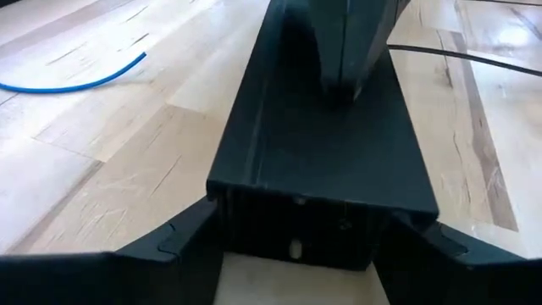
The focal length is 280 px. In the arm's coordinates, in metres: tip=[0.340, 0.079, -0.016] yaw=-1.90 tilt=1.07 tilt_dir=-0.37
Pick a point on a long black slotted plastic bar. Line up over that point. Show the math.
Long black slotted plastic bar: pixel (321, 169)
Where the gripper would land: (298, 203)
Offset right in the image ≈ 0.002 m
Offset up in the image ≈ -0.009 m (measured parallel to the ground, though from here the point appears above the landing spot)
Image right, in the arm's axes = (cos(yaw), sin(yaw)) = (cos(-1.90), sin(-1.90)) = (-0.323, -0.946)
Image up, in the arm's axes = (-sin(yaw), cos(yaw)) = (0.946, -0.323)
Move = offset right × image right + offset up × image up = 0.002 × (-0.323, -0.946) + (-0.009) × (0.946, -0.323) = (-0.009, 0.001) m
Target = tip + move = (0.340, 0.079) + (-0.009, 0.001) = (0.331, 0.080) m
Length of the move = √((-0.009)² + 0.001²) = 0.009 m
Lined up already (within 0.02 m)? 0.009 < 0.02, so yes
